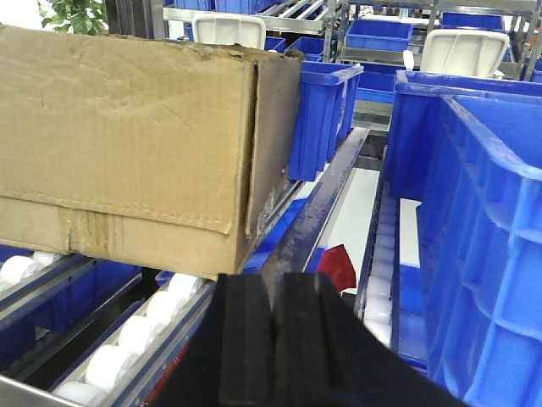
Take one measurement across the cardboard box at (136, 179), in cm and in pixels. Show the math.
Actual size ≈ 20.5 cm
Opposite edges: (128, 262), (151, 40)
Size in the image = √((151 - 128)² + (262 - 40)²) = 223 px
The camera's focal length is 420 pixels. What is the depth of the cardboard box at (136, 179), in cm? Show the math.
Distance from the camera = focal length · actual size / size in the image = 420 · 20.5 / 223 = 38.6 cm
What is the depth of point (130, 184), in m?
0.372
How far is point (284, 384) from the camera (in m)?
0.074
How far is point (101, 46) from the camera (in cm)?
33.8
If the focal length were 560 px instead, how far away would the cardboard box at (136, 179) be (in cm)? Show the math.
Distance from the camera = focal length · actual size / size in the image = 560 · 20.5 / 223 = 51.5 cm
